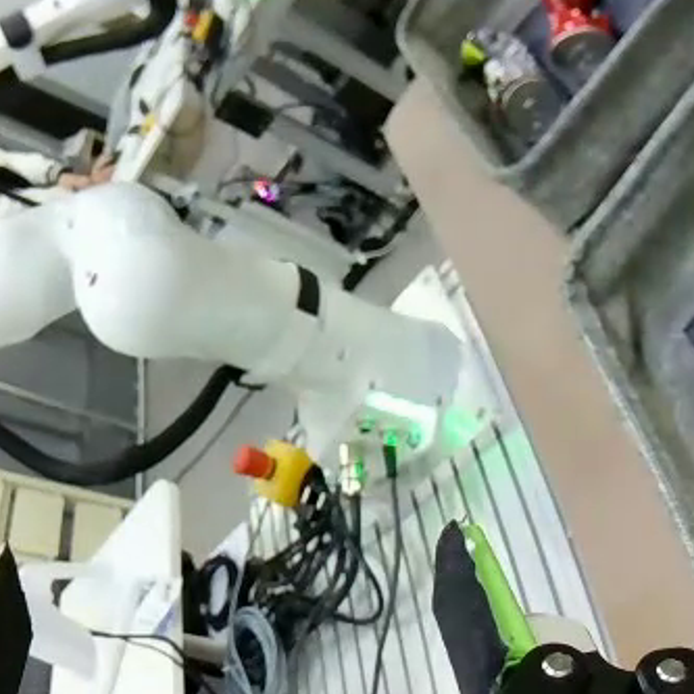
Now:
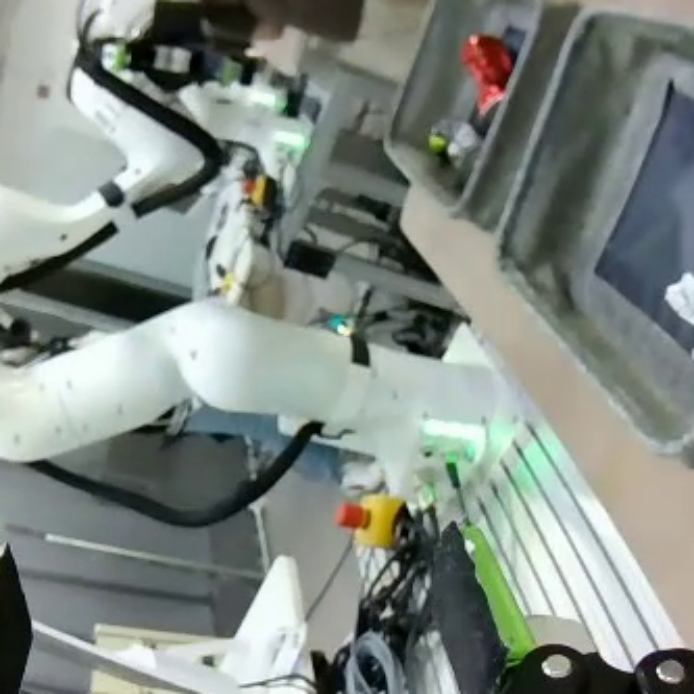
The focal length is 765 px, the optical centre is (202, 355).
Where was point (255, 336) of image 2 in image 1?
[178, 261]
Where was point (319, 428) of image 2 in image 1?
[238, 375]
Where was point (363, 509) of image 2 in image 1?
[269, 457]
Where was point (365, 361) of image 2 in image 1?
[313, 308]
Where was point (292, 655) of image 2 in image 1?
[160, 610]
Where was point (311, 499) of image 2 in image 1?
hidden
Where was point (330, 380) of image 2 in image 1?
[265, 326]
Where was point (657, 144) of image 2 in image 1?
out of view
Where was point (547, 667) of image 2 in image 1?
on the gripper
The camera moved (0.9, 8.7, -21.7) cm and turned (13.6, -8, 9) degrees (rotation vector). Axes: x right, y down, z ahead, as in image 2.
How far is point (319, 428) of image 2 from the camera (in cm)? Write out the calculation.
Same point in image 1: (238, 375)
Lens distortion: small
Corrected for the turn = (238, 375) rotated by (-13.6, 8, -9) degrees = (367, 548)
Shift in y = 548 - 428 = 120 px
Pixels from centre = 548 - 355 = 193 px
Depth = (focal length · move down - pixels from centre · move ahead) / shift = (765 · 8.7 - 193 · (-21.7)) / 120 = (6655.5 - (-4188.1)) / 120 = 10843.6 / 120 = 90.4 cm
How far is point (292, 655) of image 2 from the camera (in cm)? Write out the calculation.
Same point in image 1: (160, 610)
Lens distortion: too large to triangulate
Depth by eye ≈ 100.4 cm
